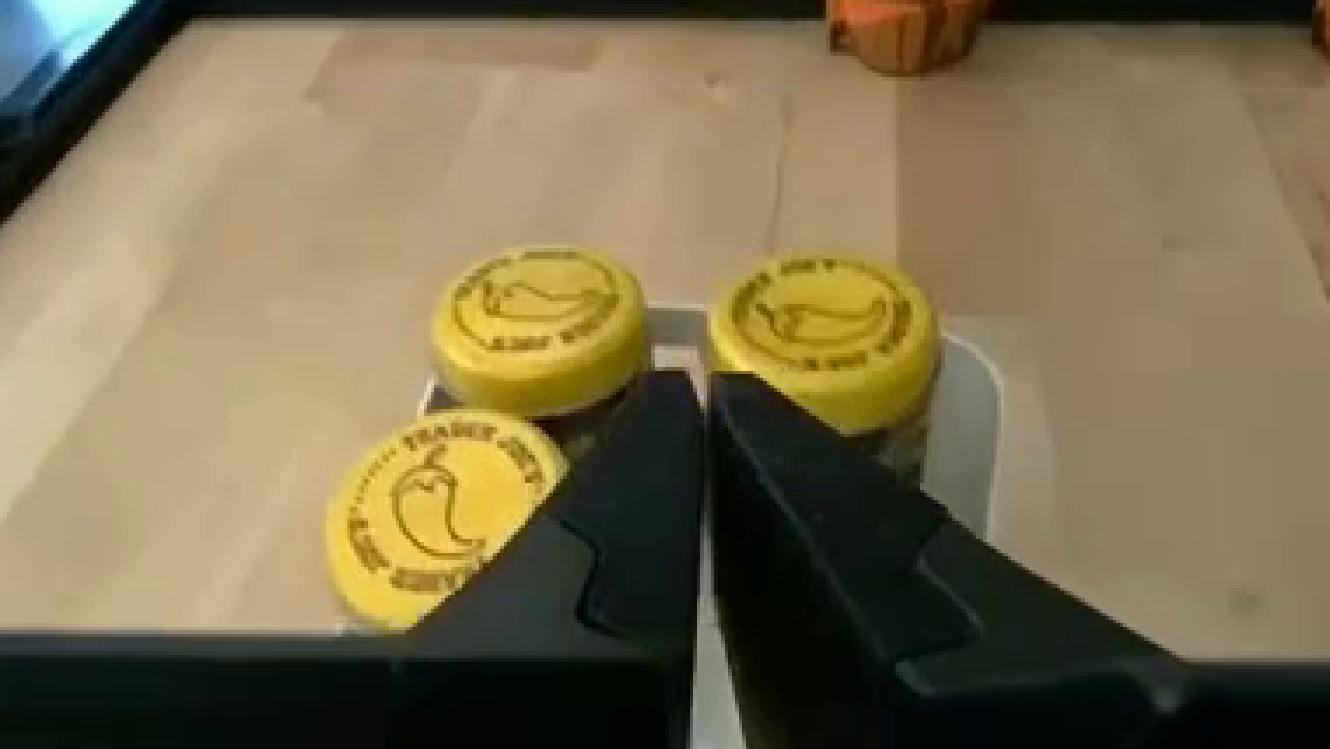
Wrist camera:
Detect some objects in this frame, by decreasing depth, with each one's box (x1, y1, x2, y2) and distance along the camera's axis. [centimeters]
- yellow lid jar: [430, 245, 651, 455], 24.3 cm
- yellow lid jar: [707, 256, 942, 480], 23.3 cm
- yellow lid jar: [326, 410, 567, 630], 21.4 cm

